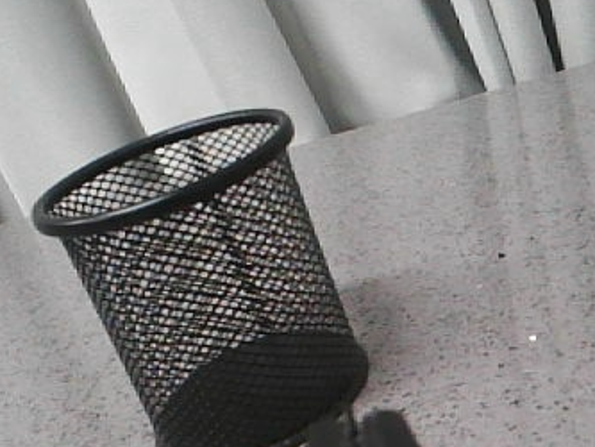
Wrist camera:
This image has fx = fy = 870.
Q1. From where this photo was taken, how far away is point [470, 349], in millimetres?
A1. 304

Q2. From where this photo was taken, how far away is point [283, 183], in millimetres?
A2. 277

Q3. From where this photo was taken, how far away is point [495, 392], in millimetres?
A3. 276

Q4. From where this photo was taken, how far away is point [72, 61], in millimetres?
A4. 653

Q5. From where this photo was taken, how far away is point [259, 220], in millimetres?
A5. 269

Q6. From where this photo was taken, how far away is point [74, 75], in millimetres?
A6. 656

